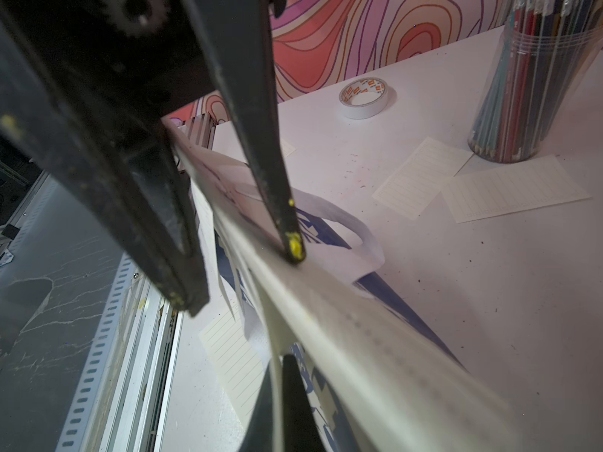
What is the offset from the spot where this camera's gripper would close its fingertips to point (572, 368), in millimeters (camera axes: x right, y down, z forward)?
(249, 69, 150)

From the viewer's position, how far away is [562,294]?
0.277 m

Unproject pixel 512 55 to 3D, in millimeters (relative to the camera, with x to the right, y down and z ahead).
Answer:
(228, -173, 289)

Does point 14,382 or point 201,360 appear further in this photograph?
point 14,382

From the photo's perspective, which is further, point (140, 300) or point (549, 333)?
point (140, 300)

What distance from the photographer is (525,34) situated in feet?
0.885

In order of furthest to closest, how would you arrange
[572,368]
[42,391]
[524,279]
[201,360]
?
[42,391], [201,360], [524,279], [572,368]

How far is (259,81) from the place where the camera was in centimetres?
5.9

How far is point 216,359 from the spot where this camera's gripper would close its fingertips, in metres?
0.270

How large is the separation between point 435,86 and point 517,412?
487mm

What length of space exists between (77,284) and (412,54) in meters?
0.861

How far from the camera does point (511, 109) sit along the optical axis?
0.326 m

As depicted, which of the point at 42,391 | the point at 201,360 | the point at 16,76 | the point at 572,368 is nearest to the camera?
the point at 16,76

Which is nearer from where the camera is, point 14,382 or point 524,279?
point 524,279

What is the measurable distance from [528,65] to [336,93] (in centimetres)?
35.0

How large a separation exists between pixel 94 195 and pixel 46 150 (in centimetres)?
1.2

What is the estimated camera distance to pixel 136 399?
0.315 meters

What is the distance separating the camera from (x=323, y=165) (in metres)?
0.459

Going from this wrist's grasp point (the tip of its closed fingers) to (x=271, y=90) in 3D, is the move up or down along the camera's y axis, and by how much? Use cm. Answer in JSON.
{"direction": "up", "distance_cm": 8.2}

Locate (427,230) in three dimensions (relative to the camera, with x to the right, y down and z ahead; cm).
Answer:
(16.6, 0.5, 34.6)

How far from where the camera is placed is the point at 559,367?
24.7cm

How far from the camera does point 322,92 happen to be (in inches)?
23.21

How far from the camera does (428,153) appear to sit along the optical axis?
41.7 centimetres

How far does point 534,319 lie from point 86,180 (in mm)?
368

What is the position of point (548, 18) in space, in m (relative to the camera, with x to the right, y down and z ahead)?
(0.229, -0.181, 0.252)

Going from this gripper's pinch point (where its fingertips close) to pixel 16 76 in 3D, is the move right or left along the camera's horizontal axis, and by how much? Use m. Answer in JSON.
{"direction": "left", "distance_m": 0.048}

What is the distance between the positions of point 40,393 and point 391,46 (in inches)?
35.50
